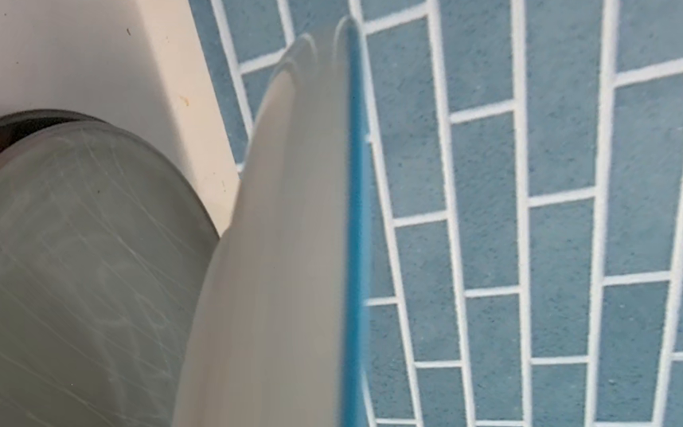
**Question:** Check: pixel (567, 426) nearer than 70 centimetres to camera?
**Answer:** yes

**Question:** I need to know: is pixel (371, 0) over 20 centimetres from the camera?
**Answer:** yes

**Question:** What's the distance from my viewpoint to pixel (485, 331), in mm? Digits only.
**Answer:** 454

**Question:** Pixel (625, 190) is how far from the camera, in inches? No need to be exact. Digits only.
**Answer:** 16

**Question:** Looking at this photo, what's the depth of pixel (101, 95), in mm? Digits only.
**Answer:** 231

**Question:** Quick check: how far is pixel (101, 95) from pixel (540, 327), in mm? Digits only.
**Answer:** 353

